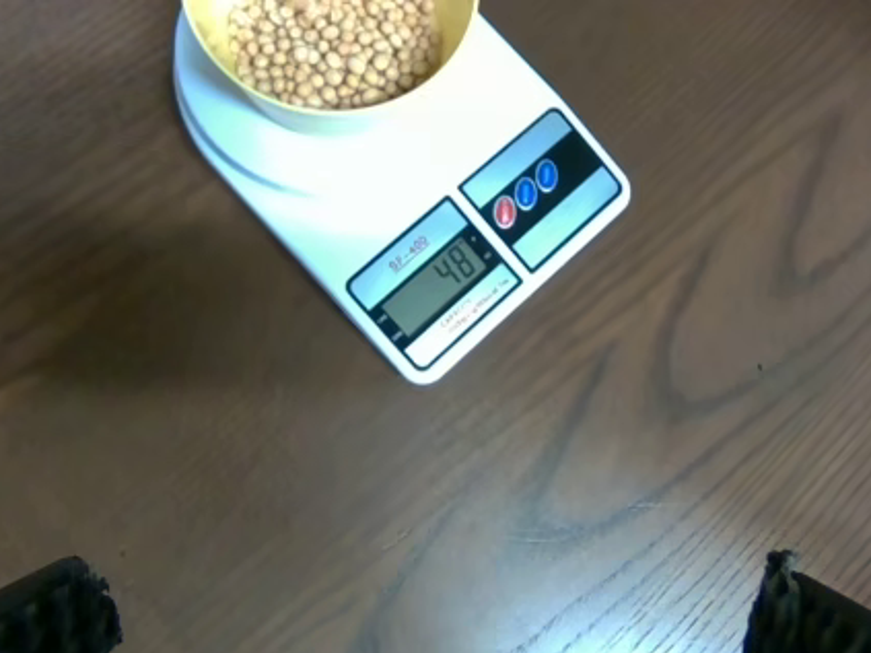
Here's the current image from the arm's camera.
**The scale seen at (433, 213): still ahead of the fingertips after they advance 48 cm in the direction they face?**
no

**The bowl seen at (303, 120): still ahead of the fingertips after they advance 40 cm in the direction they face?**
no

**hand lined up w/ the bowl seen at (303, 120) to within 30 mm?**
no

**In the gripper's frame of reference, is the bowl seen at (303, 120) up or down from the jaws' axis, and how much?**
up by 4.4 cm

